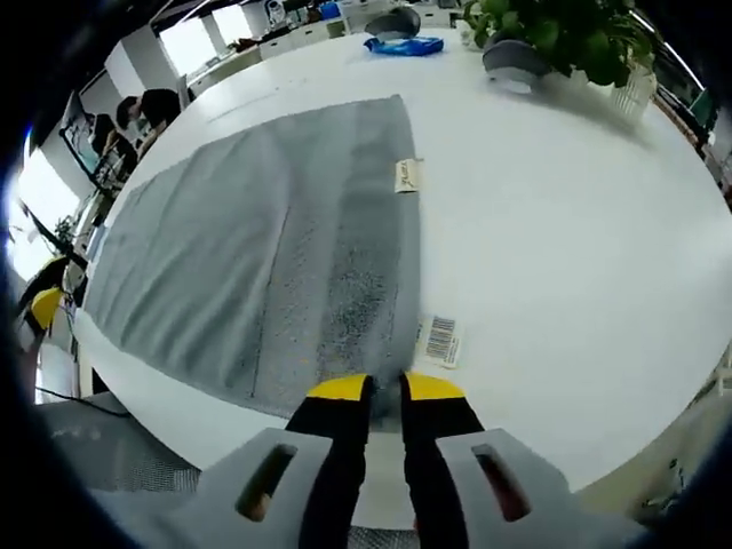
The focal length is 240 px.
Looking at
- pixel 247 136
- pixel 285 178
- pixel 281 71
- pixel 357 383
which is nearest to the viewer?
pixel 357 383

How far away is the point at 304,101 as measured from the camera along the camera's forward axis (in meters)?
0.294

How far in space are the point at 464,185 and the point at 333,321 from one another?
0.138 meters

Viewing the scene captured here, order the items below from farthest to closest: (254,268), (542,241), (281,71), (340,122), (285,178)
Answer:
(281,71)
(340,122)
(285,178)
(254,268)
(542,241)

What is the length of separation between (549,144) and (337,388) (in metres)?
0.288

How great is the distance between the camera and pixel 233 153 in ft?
0.841

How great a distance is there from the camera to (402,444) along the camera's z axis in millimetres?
105

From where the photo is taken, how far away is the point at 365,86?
0.940ft

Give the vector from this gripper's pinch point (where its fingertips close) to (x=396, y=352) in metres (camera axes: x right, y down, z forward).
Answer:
(-0.002, -0.008, 0.000)

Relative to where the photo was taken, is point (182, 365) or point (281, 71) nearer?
point (182, 365)

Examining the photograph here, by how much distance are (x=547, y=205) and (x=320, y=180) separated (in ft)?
0.627

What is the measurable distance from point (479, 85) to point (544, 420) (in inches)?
15.62

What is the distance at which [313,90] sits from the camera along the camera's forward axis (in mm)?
311

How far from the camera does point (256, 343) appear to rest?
141 millimetres

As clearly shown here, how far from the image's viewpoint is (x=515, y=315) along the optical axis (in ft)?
0.414

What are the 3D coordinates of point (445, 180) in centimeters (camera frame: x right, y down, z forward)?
(5.3, -6.9, 17.8)

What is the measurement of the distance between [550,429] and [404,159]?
0.229 m

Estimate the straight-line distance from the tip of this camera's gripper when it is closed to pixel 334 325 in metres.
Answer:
0.045

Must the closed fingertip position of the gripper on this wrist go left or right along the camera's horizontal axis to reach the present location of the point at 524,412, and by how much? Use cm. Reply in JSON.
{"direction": "right", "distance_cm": 7.1}

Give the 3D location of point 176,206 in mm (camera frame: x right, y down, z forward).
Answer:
(-273, -82, 235)

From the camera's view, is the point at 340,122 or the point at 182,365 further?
the point at 340,122

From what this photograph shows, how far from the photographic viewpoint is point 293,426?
0.064 meters

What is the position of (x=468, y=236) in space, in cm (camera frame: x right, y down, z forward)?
(6.0, -2.1, 15.3)

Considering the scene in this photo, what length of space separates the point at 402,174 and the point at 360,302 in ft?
0.359

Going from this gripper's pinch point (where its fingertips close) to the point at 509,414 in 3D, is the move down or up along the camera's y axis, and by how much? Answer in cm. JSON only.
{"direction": "down", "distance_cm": 2.7}

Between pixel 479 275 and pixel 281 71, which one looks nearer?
pixel 479 275

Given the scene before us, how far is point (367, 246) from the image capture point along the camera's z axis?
0.525 ft
